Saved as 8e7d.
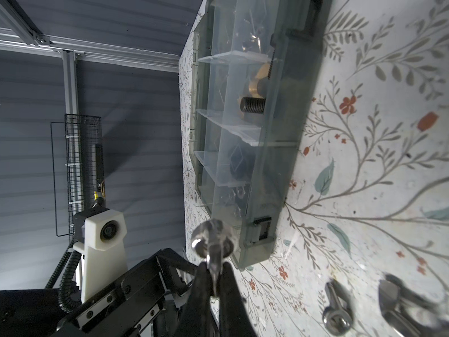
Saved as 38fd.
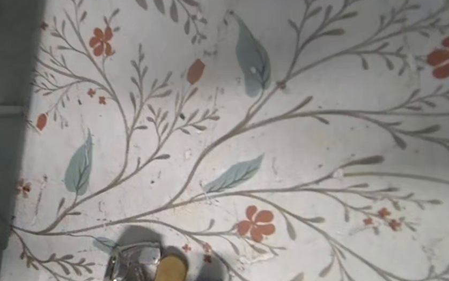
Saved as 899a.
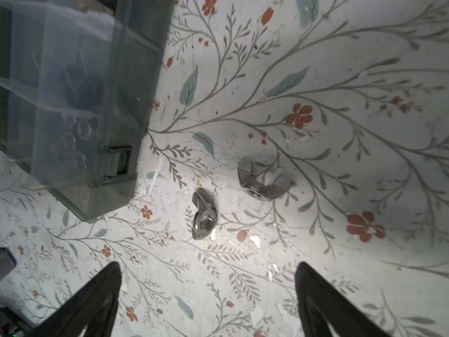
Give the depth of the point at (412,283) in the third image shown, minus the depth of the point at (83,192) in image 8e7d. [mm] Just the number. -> -523
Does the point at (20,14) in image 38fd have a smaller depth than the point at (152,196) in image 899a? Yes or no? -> Yes.
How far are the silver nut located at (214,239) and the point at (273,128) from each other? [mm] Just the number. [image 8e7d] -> 114
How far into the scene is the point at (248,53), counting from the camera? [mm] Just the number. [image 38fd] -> 158
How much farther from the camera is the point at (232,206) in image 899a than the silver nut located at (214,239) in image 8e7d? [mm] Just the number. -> 70
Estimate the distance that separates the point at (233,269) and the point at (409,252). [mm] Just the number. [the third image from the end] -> 283
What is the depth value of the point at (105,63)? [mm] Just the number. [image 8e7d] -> 672
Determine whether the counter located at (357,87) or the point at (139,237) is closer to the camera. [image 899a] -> counter located at (357,87)
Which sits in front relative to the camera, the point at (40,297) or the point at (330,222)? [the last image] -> point at (330,222)
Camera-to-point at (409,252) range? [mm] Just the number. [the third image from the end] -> 122
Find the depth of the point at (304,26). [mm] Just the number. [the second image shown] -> 155
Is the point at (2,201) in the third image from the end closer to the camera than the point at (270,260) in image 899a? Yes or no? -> No.
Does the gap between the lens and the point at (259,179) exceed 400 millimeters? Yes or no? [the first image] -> No.
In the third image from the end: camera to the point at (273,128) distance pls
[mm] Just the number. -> 168
